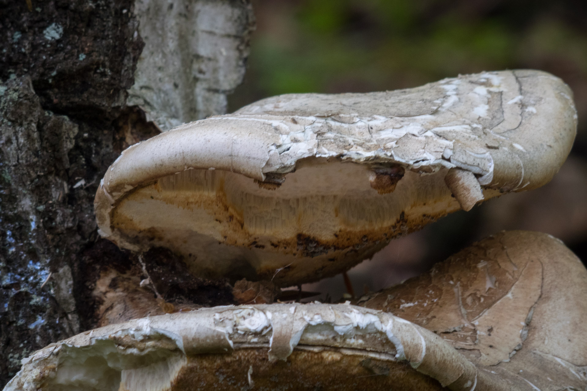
The object referred to as the fungus cap seen at (334, 172) is roughly one hundred forty-five millimetres long.
The fungus cap seen at (334, 172) is at a depth of two hundred thirteen millimetres.
